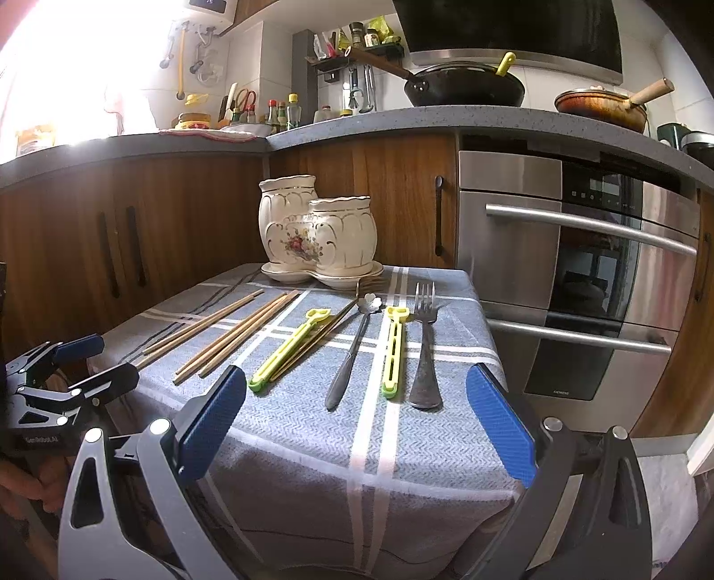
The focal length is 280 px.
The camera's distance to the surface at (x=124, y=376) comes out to 12cm.
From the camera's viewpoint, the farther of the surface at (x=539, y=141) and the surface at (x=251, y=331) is the surface at (x=539, y=141).
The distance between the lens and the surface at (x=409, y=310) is 30cm.
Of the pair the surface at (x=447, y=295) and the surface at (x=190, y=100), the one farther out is the surface at (x=190, y=100).
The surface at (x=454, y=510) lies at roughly 10cm from the camera.
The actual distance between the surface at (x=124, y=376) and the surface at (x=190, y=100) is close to 115cm.
